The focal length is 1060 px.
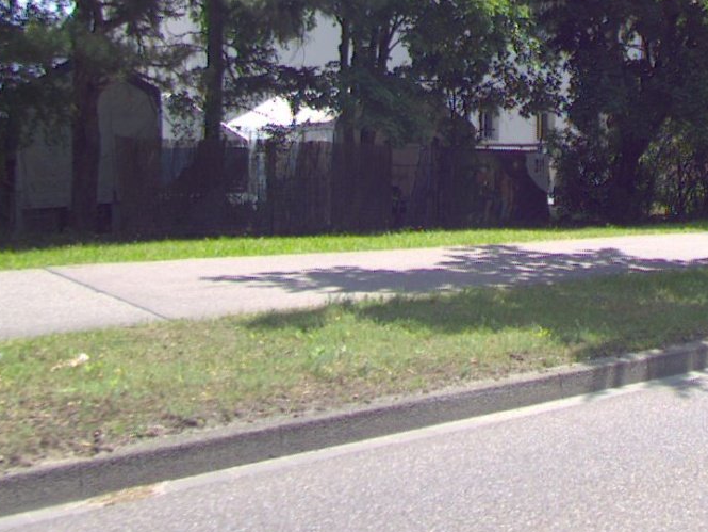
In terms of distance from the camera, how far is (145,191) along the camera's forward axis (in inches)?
777

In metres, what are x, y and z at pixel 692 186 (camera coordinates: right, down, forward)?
(9.09, -2.03, 27.55)

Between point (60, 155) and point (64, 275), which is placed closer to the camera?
point (64, 275)

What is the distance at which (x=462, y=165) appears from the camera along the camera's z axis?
2341 centimetres

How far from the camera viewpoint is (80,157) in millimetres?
19946

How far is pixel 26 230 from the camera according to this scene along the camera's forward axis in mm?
18390

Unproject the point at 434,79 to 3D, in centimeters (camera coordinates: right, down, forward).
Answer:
(170, -371, 2164)

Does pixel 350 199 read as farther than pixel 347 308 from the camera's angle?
Yes

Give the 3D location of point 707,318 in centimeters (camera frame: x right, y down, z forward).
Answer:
(274, 40, 804)

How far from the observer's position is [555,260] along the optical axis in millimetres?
12060

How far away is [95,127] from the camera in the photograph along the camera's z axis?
72.9 ft

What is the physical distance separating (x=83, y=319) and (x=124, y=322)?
1.36 feet

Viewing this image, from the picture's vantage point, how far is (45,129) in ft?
71.2

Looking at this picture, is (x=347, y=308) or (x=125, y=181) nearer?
(x=347, y=308)

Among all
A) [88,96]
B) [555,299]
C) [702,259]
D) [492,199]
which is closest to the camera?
[555,299]

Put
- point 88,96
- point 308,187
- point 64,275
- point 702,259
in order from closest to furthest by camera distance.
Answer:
point 64,275, point 702,259, point 88,96, point 308,187

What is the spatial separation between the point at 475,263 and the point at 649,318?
3285mm

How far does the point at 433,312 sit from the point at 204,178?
12.4 m

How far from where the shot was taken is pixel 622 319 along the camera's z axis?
27.0 ft

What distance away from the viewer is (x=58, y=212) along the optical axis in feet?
72.7

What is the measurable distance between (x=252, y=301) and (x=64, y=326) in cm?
163

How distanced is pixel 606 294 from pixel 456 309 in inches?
68.6

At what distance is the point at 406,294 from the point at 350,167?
43.1 ft
